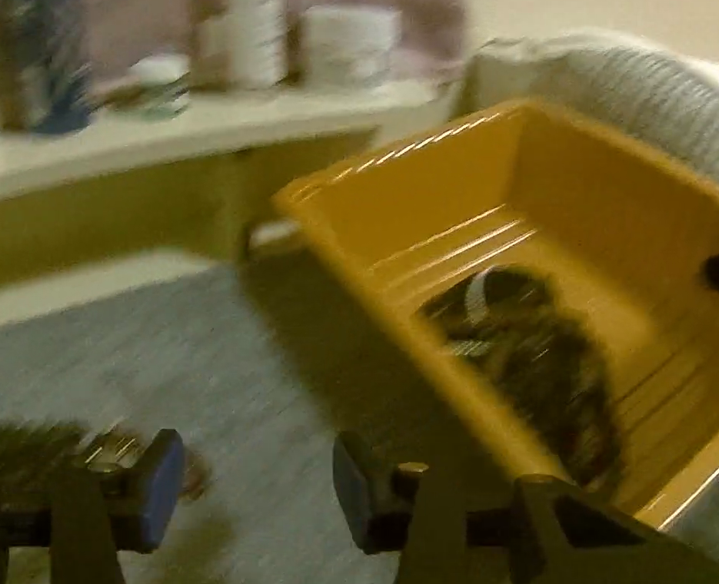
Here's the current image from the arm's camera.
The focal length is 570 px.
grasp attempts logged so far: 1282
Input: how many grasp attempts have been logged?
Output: 1282 grasp attempts have been logged so far.
Input: Between the spot at (519, 391) and the tray at pixel (545, 155), what's the distance?
Output: It comes to 204 mm.
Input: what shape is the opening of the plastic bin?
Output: Roughly rectangular
Input: Give me the depth of the spot at (519, 391).
Output: About 234 mm from the camera.
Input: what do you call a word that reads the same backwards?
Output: A palindrome
Input: Is the spot at (387, 340) nearer to the camera than the tray at pixel (545, 155), or the other way round?
Output: Closer: the spot at (387, 340)
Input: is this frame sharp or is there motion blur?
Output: There's noticeable motion blur across the frame.
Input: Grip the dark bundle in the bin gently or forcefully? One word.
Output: Gently
